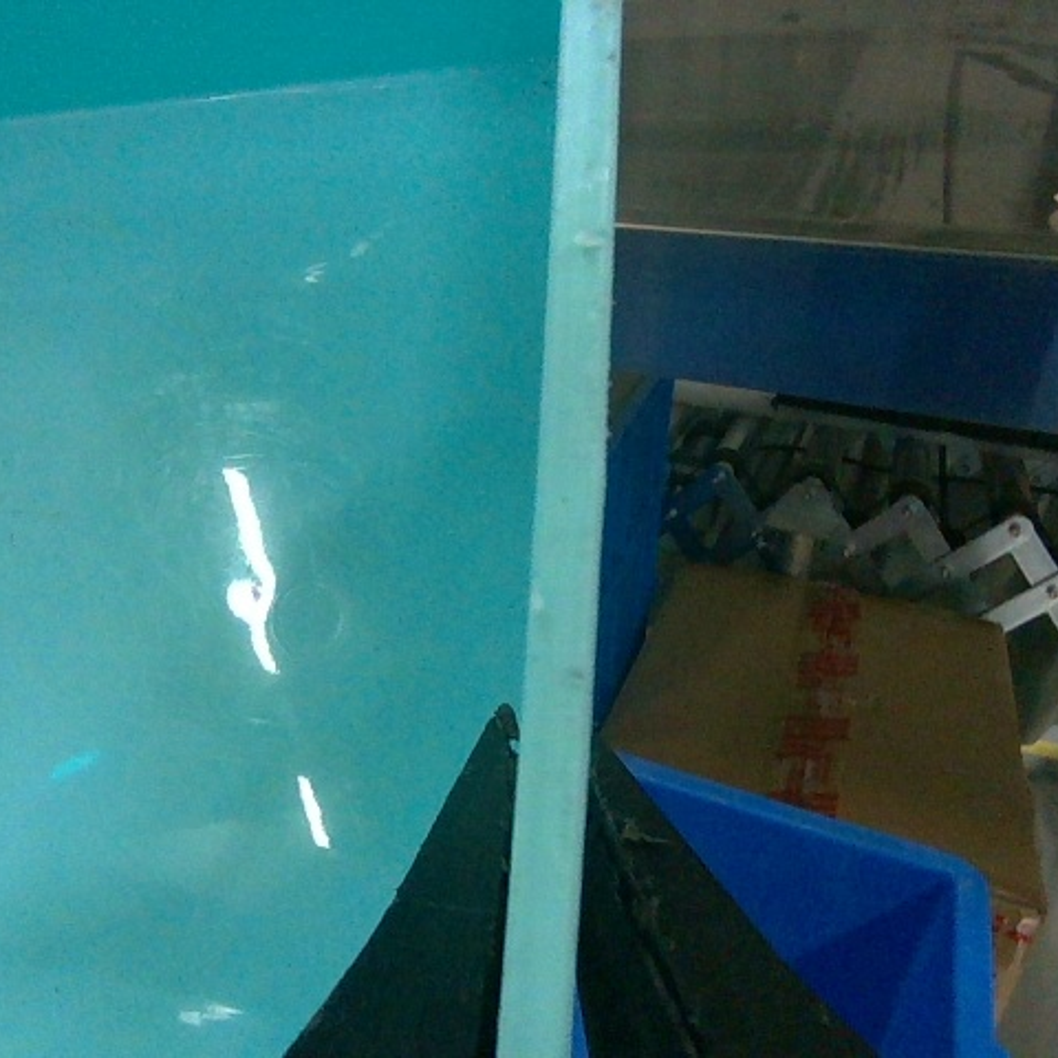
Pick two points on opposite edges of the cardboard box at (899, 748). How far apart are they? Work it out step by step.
Real size ≈ 43.8 cm
Edges: (669, 595), (1032, 837)
Size in pixels = √((1032 - 669)² + (837 - 595)²) = 436 px
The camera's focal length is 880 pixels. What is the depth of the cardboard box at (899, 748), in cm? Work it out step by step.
Distance from the camera = focal length · real size / size in pixels = 880 · 43.8 / 436 = 88.4 cm
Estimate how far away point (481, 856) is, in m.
0.075
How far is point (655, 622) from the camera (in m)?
1.015
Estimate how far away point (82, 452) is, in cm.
17.8
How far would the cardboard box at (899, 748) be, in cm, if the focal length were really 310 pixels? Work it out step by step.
Distance from the camera = focal length · real size / size in pixels = 310 · 43.8 / 436 = 31.1 cm
